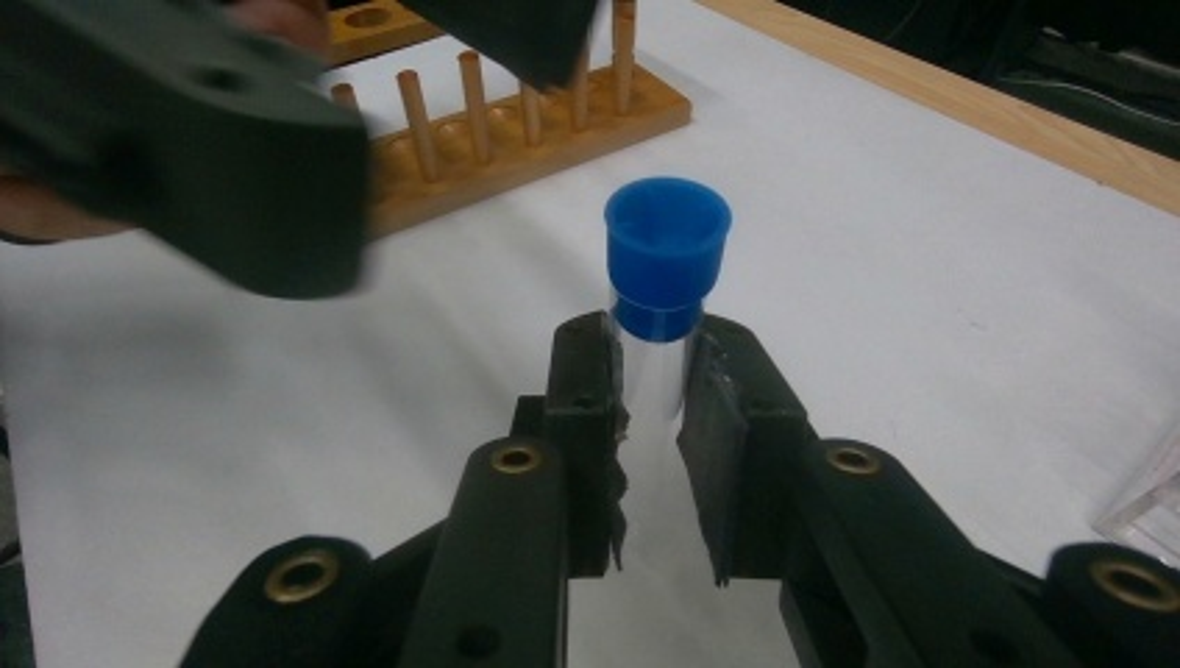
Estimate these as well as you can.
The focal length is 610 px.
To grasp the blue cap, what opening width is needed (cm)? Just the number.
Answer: 1.2
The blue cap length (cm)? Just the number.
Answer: 1.9
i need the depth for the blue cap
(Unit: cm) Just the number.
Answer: 6.7
